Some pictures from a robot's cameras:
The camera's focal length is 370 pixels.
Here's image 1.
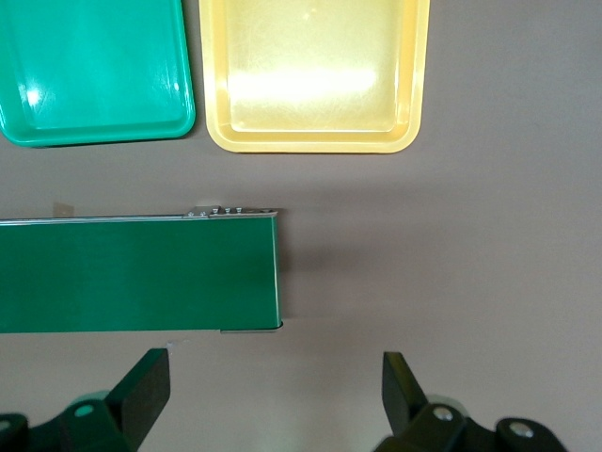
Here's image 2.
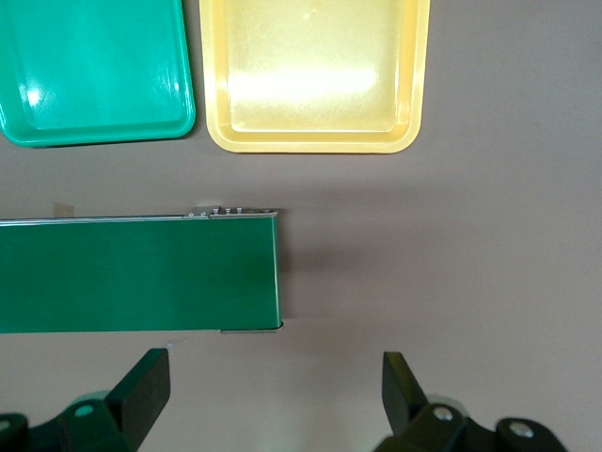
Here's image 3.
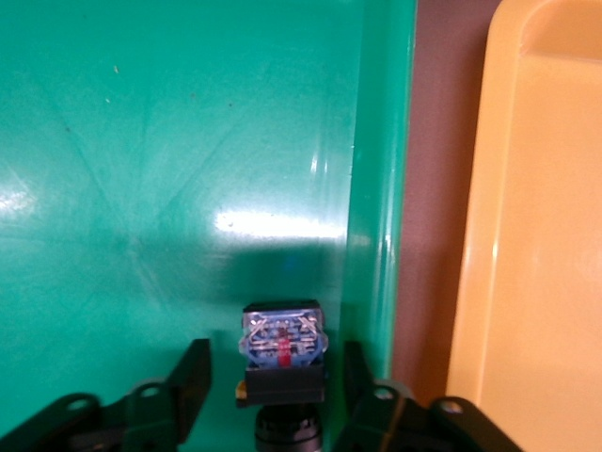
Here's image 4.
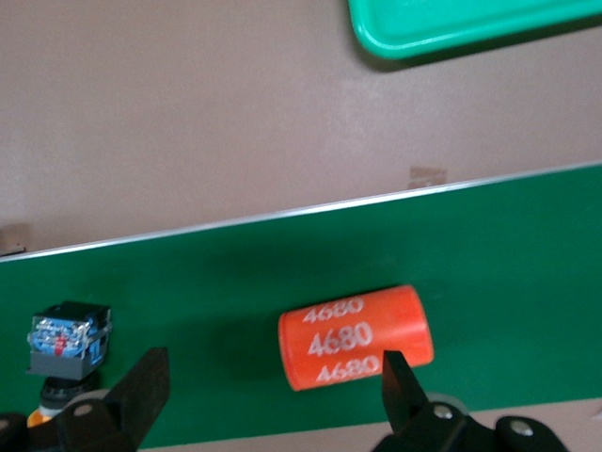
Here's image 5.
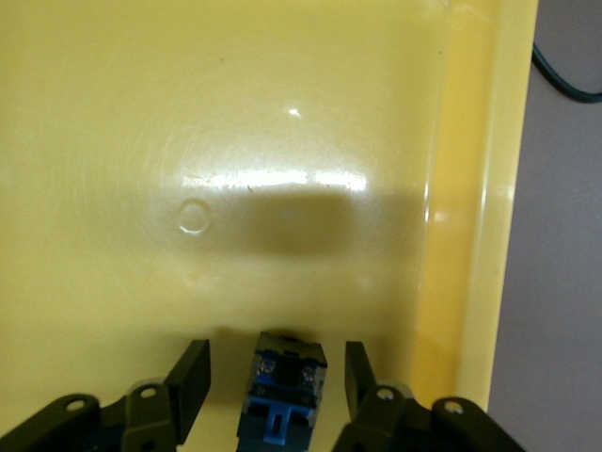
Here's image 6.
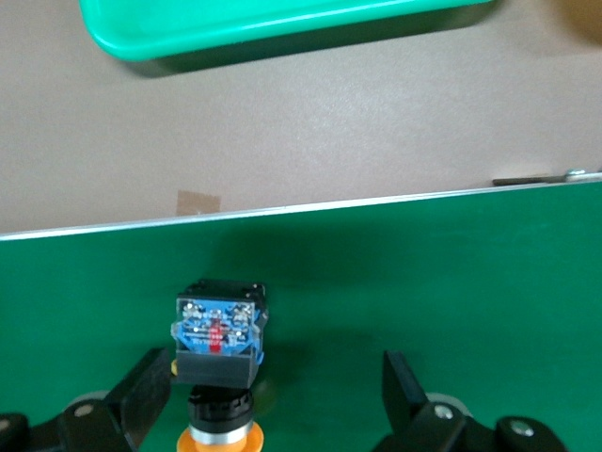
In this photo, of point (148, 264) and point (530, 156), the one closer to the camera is point (148, 264).
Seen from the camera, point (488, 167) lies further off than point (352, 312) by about 5 centimeters.
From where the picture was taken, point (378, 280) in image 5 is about 17 centimeters away.
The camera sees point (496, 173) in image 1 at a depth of 49 centimeters.
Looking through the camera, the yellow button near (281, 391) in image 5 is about 14 centimeters away.
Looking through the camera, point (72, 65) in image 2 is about 46 centimeters away.
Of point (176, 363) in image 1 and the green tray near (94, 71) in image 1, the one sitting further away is point (176, 363) in image 1.
